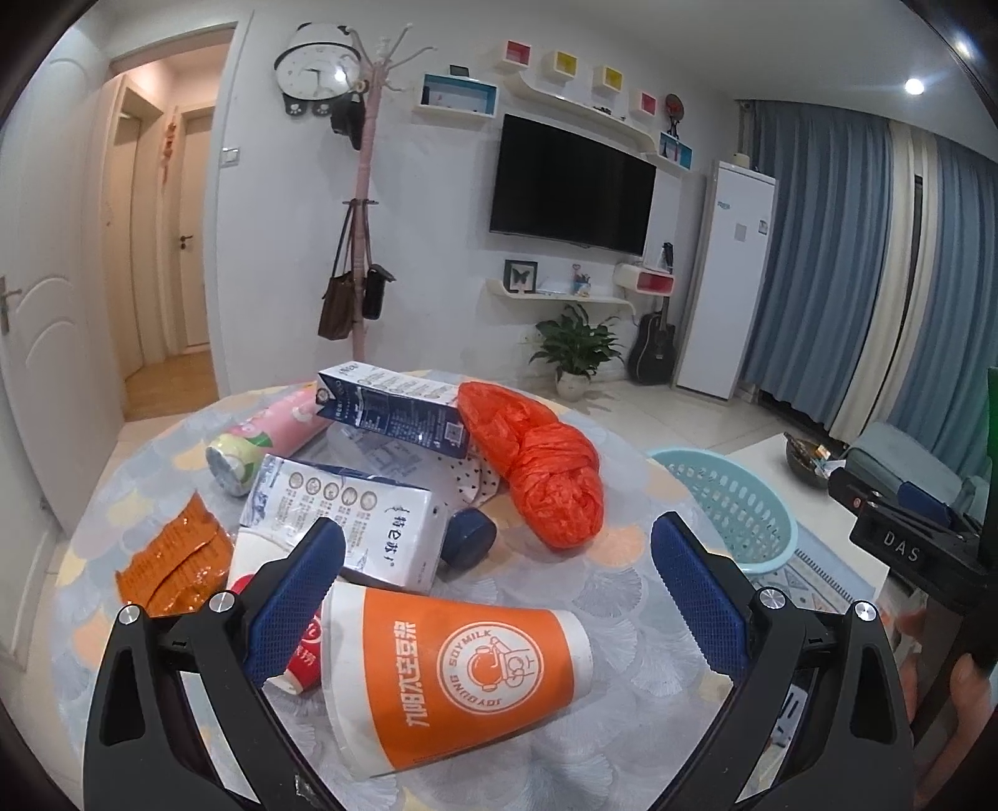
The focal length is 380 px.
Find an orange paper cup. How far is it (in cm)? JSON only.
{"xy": [424, 680], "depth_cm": 12.9}
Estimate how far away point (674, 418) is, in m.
2.21
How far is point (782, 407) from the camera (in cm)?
240.5
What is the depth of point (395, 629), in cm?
14.3
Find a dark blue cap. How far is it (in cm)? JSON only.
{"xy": [469, 539], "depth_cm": 22.8}
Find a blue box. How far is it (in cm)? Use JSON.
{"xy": [362, 395], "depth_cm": 27.5}
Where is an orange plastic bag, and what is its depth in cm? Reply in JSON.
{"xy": [549, 463], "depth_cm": 27.2}
